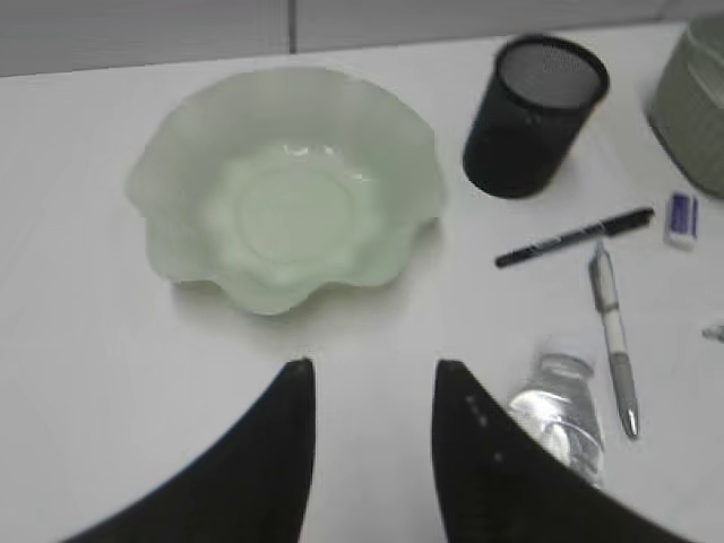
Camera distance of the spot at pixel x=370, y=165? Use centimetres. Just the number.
44.8
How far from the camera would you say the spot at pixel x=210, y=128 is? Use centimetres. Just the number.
42.6
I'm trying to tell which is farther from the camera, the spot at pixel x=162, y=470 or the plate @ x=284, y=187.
plate @ x=284, y=187
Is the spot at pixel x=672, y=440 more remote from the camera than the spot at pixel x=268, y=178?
No
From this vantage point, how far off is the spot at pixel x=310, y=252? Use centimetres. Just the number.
41.1
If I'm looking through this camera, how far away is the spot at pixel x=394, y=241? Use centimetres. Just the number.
37.1
